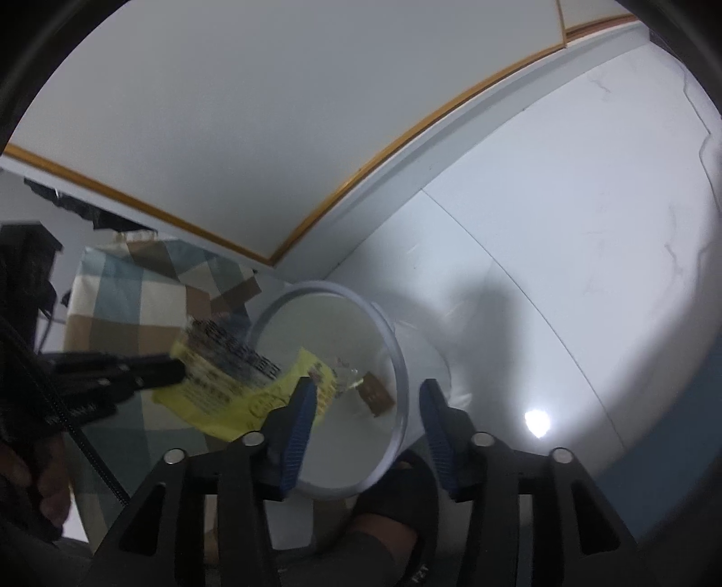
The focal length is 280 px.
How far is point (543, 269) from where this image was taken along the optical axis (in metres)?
0.348

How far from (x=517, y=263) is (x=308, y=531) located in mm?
429

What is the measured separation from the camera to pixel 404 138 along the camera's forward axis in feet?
1.152

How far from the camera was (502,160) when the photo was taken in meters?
0.400

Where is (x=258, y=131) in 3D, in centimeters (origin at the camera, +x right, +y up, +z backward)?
(-12.9, 21.2, -25.7)

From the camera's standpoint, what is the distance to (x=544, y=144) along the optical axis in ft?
1.192

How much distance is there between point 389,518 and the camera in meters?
0.283

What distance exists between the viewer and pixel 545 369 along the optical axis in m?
0.326

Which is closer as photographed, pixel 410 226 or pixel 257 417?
pixel 257 417

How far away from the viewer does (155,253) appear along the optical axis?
323mm

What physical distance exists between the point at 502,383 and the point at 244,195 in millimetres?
439

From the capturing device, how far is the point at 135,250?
294 mm

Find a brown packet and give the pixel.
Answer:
(377, 394)

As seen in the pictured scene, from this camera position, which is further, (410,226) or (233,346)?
(410,226)

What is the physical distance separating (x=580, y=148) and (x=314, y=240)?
1.699 feet

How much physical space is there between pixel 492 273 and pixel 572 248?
0.139 meters

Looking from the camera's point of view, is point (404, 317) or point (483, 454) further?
point (404, 317)

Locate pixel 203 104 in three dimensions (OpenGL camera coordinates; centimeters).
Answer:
(-17.6, 22.1, -19.5)
